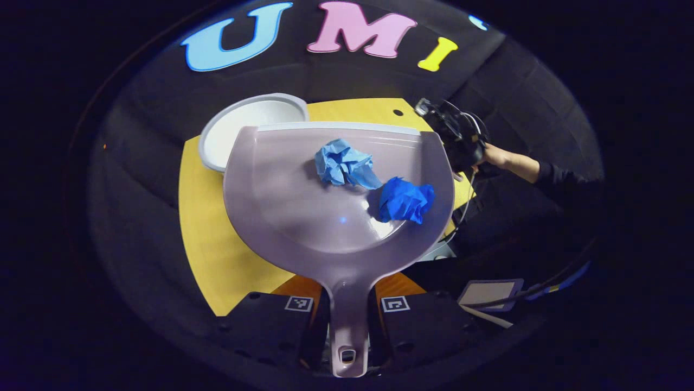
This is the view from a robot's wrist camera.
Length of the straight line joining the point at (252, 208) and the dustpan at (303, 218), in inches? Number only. 1.8
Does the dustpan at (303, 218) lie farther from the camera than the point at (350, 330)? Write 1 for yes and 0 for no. 1
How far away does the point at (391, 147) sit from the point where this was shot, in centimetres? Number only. 16.1
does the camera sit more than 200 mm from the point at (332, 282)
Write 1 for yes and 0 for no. 0
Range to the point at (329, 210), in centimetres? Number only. 14.6
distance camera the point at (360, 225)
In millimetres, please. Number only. 146
